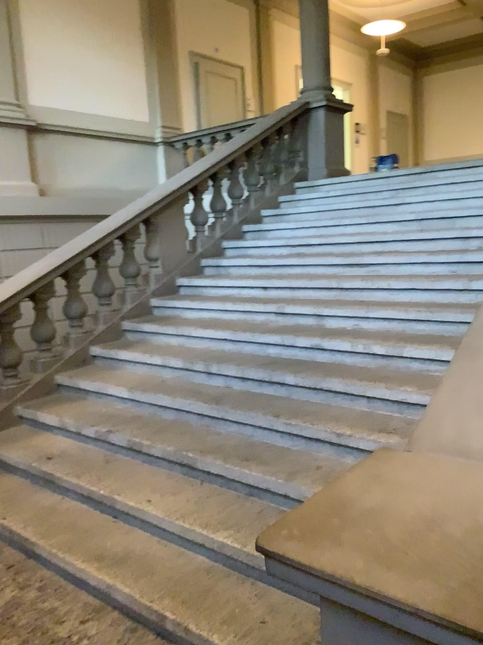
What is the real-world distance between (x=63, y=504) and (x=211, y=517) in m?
0.98

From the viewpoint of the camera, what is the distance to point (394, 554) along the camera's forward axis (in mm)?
1039

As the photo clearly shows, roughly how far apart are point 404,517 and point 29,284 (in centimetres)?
361

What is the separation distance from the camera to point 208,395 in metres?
3.49

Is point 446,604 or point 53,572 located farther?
point 53,572

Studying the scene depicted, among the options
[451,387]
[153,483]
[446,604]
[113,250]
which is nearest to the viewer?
[446,604]

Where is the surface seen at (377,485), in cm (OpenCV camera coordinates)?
(31, 37, 130)

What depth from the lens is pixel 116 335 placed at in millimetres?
4702

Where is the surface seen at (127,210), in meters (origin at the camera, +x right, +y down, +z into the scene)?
(-0.99, -0.97, 4.87)

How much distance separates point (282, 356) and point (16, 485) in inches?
69.8

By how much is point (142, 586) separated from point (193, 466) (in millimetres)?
718

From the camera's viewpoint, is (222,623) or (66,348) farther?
(66,348)

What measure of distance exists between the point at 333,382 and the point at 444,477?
6.08 ft

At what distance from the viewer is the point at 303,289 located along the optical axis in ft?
14.2

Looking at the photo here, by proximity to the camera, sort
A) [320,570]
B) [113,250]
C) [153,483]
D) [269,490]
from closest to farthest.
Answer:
[320,570] < [269,490] < [153,483] < [113,250]

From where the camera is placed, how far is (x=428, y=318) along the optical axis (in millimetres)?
3376

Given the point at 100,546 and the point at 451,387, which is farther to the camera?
the point at 100,546

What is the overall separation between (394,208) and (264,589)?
363 centimetres

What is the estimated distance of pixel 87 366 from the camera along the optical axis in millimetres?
4335

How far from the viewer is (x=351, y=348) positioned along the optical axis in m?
3.41

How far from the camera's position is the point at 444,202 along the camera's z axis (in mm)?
4664

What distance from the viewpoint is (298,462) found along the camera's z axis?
8.95 ft

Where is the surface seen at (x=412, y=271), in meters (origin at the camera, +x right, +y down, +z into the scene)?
(1.22, -0.36, 4.02)
